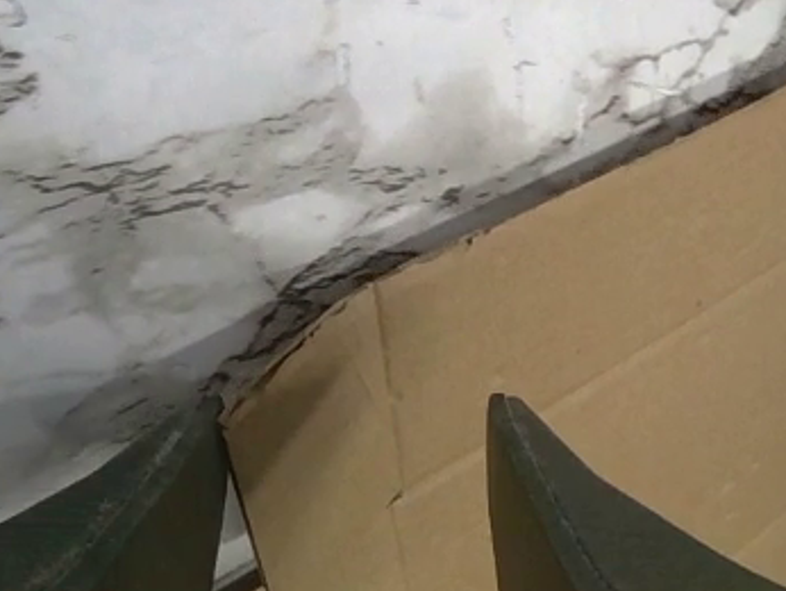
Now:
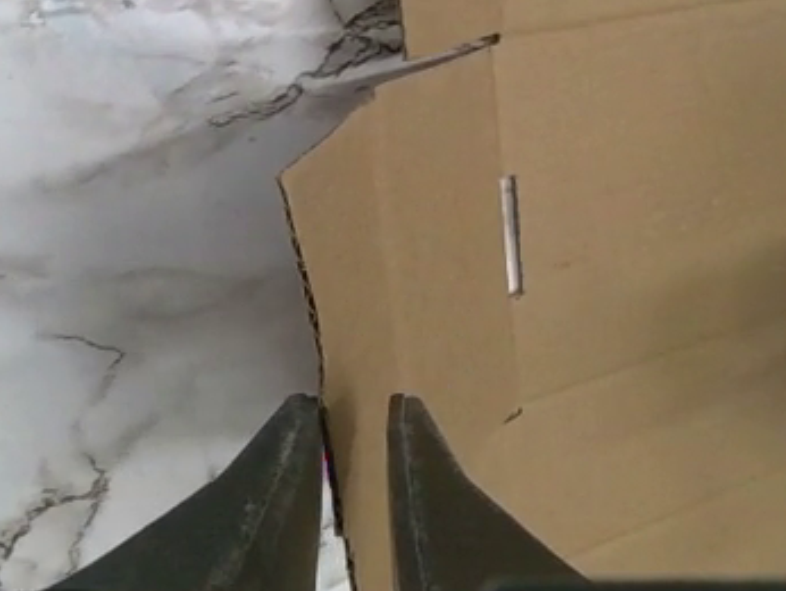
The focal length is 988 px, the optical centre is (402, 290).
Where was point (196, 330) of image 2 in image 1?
out of view
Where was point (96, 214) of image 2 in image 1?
out of view
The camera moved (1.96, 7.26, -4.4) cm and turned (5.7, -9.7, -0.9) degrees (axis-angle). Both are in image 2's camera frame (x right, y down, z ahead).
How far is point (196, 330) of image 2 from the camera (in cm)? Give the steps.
In image 1: out of view, so can't triangulate
Estimated depth ≈ 20.9 cm
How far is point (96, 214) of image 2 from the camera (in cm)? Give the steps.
In image 1: out of view, so can't triangulate
Estimated depth ≈ 19.4 cm
